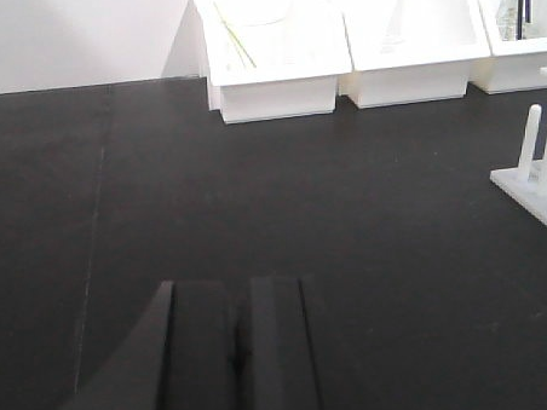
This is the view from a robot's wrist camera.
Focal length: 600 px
In this photo, of the spot at pixel (530, 350) and the spot at pixel (294, 399), the more distant one is the spot at pixel (530, 350).
As the crow flies, the spot at pixel (134, 12) to the spot at pixel (452, 137) is 45.1 centimetres.
Checking the spot at pixel (452, 137) against the spot at pixel (458, 243), the one with less depth is the spot at pixel (458, 243).
The segment joining the spot at pixel (458, 243) and the spot at pixel (294, 399) has a length of 39.3 centimetres.
The camera depth at the spot at pixel (543, 334) is 36.6 centimetres.
The segment joining the spot at pixel (530, 350) and the spot at pixel (543, 334) has a length of 1.8 centimetres.
